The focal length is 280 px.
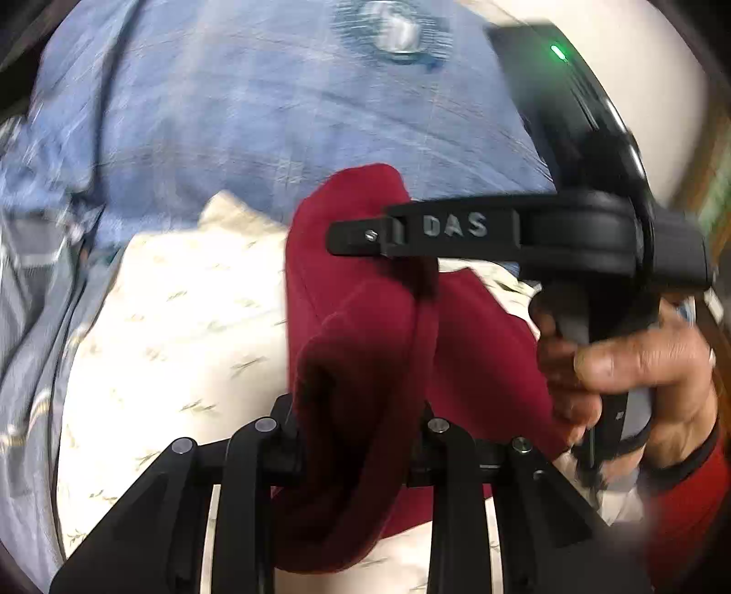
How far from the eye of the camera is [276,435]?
73mm

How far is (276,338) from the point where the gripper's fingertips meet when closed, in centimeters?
8.9

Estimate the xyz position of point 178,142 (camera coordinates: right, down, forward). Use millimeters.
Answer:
(-182, -164, 221)

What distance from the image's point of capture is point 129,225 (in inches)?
9.46

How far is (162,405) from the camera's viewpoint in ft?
0.453

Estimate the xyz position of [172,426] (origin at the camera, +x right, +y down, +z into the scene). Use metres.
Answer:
(-0.109, 0.077, 0.132)

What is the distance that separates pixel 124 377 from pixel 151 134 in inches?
9.65

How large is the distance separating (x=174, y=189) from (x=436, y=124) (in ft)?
1.048

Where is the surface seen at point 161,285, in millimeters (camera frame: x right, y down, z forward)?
(-166, -12, 204)

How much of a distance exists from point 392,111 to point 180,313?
0.305m

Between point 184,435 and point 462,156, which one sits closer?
point 184,435

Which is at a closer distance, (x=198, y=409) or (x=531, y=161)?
(x=198, y=409)

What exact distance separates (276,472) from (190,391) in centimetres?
12.3

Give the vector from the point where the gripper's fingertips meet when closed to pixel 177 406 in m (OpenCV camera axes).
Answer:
(-0.108, 0.032, 0.011)

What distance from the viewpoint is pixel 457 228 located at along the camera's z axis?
6.4 cm

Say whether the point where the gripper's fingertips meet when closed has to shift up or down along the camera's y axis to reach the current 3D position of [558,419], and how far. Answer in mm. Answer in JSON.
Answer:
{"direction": "down", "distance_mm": 19}

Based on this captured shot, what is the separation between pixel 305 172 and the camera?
28.1cm

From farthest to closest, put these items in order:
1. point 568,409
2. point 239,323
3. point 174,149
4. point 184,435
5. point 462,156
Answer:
1. point 462,156
2. point 174,149
3. point 239,323
4. point 184,435
5. point 568,409

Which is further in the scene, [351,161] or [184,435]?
[351,161]

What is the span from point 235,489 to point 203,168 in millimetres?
296

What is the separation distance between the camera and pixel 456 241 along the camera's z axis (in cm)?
6.5

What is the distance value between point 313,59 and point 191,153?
16.7 centimetres

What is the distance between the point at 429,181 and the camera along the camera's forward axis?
0.323 m

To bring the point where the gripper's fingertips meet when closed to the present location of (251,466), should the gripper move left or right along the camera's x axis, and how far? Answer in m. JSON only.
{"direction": "left", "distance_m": 0.025}

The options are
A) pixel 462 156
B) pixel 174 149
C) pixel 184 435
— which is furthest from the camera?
pixel 462 156

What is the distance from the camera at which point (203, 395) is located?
6.04 inches

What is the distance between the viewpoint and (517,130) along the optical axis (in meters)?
0.312
